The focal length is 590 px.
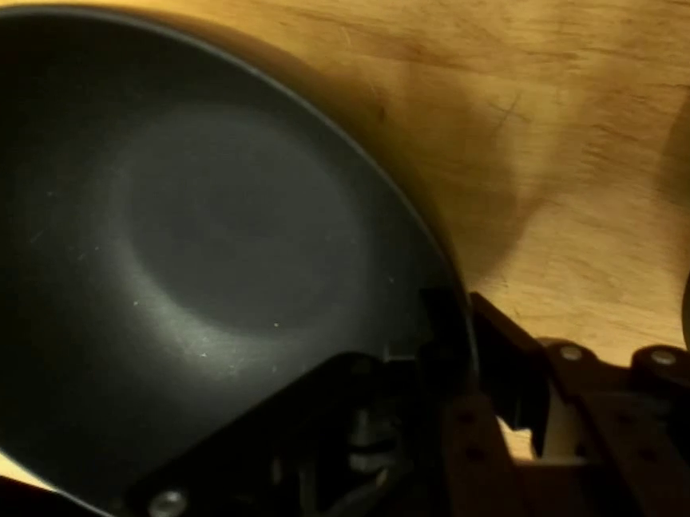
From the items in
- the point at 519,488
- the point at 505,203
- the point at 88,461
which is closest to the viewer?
the point at 519,488

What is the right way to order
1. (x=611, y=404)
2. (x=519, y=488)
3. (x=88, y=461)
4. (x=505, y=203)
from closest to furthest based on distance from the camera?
(x=519, y=488), (x=611, y=404), (x=88, y=461), (x=505, y=203)

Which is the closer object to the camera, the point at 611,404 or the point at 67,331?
the point at 611,404

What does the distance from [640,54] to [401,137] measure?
3.15 inches

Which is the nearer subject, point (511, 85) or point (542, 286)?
point (511, 85)

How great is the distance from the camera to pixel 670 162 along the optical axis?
0.192 m

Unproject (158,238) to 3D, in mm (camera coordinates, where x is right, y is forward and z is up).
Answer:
(-62, 197, 7)

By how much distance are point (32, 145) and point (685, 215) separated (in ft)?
0.686

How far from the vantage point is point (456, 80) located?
19.7 centimetres

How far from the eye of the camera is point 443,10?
0.188 metres

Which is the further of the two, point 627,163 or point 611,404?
point 627,163

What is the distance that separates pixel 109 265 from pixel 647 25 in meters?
0.187

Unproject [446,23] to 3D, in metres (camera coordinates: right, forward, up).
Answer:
(0.033, 0.189, 0.076)

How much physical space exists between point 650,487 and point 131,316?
17.2cm

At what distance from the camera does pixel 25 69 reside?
144 mm

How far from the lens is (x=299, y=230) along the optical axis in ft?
0.612

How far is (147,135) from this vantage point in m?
0.178

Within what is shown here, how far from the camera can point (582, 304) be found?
22.3 cm

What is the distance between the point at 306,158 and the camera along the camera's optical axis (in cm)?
17.1

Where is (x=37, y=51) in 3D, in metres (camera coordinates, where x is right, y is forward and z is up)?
(-0.072, 0.138, 0.049)

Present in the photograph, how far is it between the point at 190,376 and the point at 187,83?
0.104 meters

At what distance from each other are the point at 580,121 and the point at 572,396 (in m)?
0.118

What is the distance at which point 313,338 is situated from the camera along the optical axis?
0.673 ft
